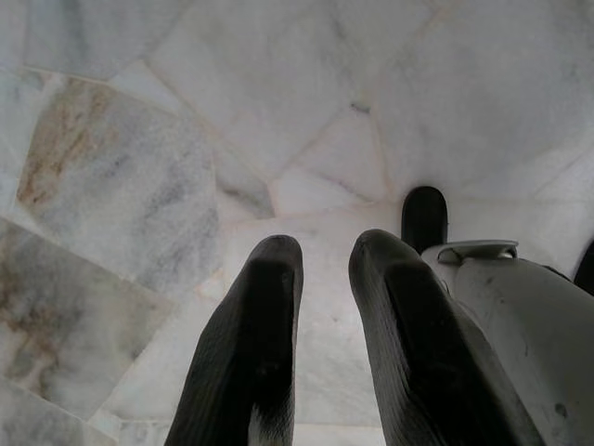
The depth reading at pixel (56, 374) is 0.81 m.
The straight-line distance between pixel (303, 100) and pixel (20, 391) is 0.87 m.
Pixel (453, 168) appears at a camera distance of 0.63 m.
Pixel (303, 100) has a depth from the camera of 0.66 m.
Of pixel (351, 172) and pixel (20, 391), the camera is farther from pixel (20, 391).
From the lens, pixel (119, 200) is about 0.73 m away.
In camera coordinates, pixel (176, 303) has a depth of 0.74 m.
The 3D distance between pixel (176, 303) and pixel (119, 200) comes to 0.23 m.
